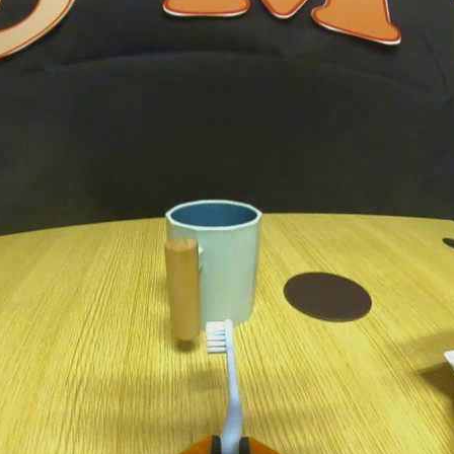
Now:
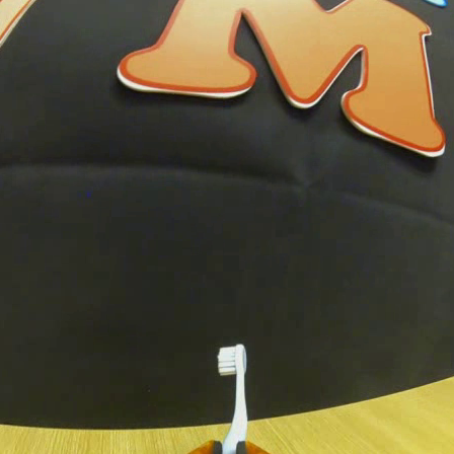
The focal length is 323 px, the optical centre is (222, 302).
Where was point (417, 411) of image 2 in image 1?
[404, 229]
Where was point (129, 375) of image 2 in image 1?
[184, 175]
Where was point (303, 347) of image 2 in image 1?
[301, 160]
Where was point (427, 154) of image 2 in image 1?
[384, 43]
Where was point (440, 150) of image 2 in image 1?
[396, 41]
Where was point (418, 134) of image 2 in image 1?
[375, 31]
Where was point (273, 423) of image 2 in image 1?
[285, 218]
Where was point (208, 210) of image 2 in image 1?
[229, 74]
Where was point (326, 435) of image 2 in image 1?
[324, 227]
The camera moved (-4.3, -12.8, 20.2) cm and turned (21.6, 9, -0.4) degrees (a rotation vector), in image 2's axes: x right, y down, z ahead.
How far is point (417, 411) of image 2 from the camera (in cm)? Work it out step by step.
Match in image 1: (404, 229)
Lens distortion: too large to triangulate
Depth by eye ≈ 41.1 cm
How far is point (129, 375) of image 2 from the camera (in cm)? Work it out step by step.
Match in image 1: (184, 175)
Lens distortion: too large to triangulate
Depth by eye ≈ 32.4 cm
